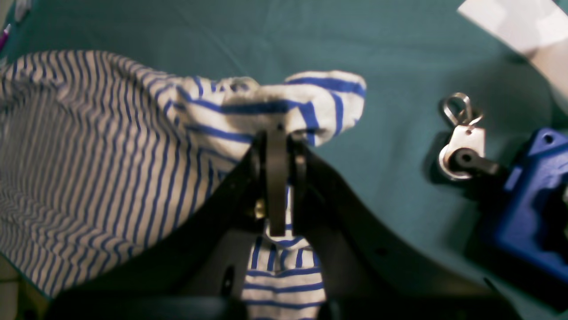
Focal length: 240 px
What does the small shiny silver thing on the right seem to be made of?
It seems to be made of metal.
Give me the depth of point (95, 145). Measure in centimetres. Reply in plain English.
In this image, the depth of point (95, 145) is roughly 32.4 cm.
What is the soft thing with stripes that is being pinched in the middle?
Striped cloth or garment
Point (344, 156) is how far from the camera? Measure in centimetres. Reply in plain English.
Point (344, 156) is at a depth of 24.3 cm.
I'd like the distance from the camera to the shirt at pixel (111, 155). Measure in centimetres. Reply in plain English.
Relative to the camera, the shirt at pixel (111, 155) sits at a depth of 31.5 cm.
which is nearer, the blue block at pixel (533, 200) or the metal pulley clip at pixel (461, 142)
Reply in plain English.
Weighing the blue block at pixel (533, 200) against the metal pulley clip at pixel (461, 142) for camera distance, the nearer is the blue block.
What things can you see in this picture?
Striped fabric, a dark gripper, a small metal clip-like item, a blue object, a white object, and a green surface
